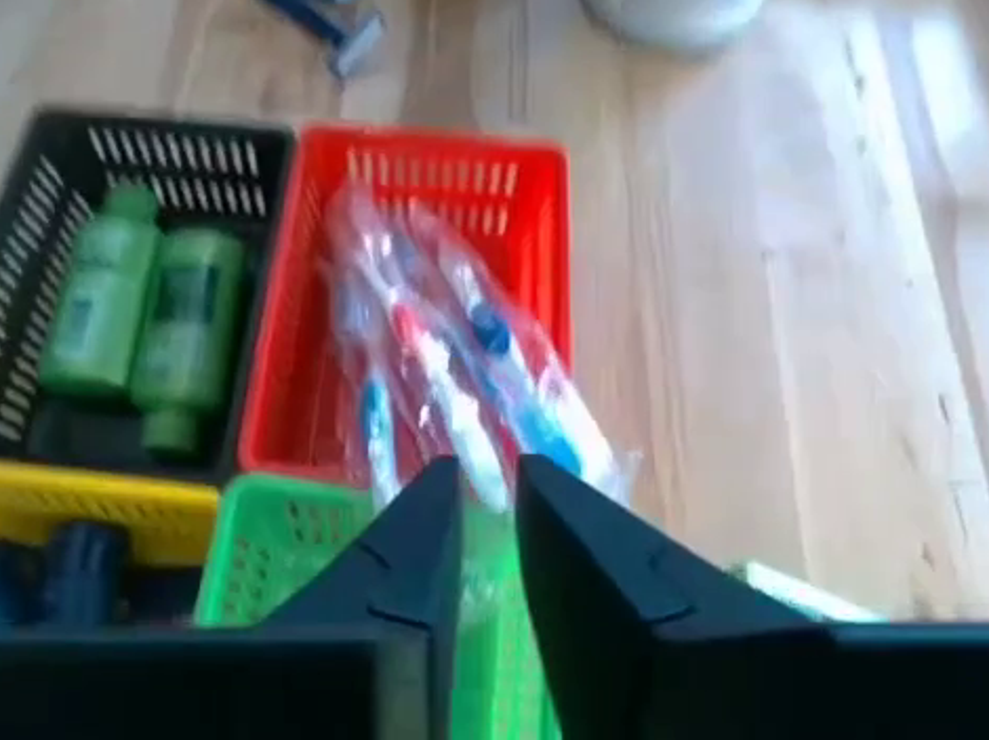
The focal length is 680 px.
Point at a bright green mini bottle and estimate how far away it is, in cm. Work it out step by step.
Location: (97, 318)
Edge pixels: (65, 282), (143, 300)
Size in the image = sqrt((143 - 65)**2 + (300 - 282)**2) = 80 px
Physical size ~ 3.3 cm
Depth = focal length * physical size / size in the image = 680 * 3.3 / 80 = 28.1 cm
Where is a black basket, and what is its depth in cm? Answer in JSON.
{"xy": [211, 165], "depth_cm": 30.6}
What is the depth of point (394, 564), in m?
0.069
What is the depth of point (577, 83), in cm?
38.3
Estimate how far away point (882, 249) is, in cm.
34.7
